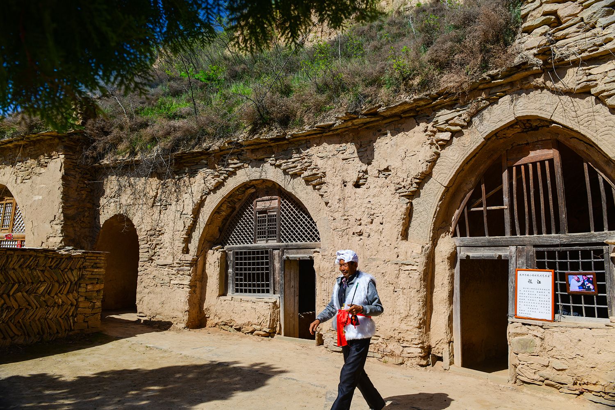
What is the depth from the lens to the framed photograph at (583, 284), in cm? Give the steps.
Opposite edges: (566, 283), (596, 283)
Actual size across the line of sight ≈ 37.9 cm
Apparent size = 596 − 566 = 30 px
Focal length ≈ 430 px
Depth = focal length × actual size / apparent size = 430 × 37.9 / 30 = 543.2 cm
